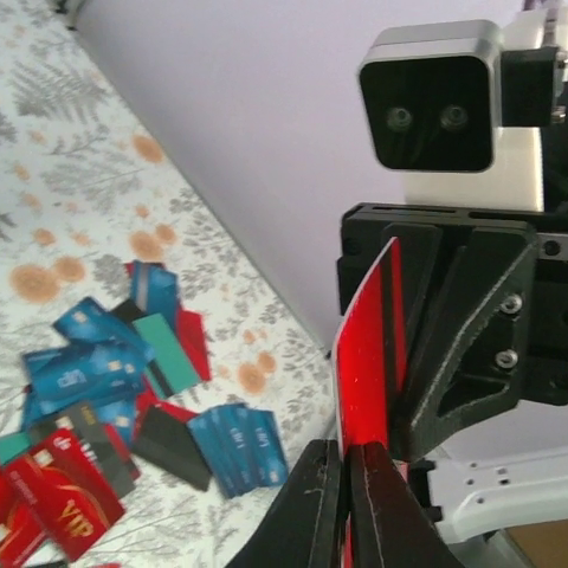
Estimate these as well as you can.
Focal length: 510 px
* **est. length of the red VIP card located at [53, 476]:** 8.4 centimetres.
* **line length the large blue VIP card located at [155, 283] to the red VIP card located at [53, 476]:** 23.5 centimetres.
